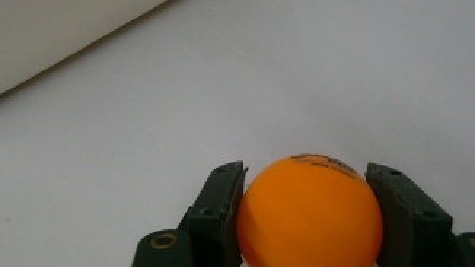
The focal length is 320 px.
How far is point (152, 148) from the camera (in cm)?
14.9
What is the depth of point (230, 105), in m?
0.157
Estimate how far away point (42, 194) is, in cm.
14.3
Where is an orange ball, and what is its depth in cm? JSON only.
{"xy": [311, 228], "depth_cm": 6.5}
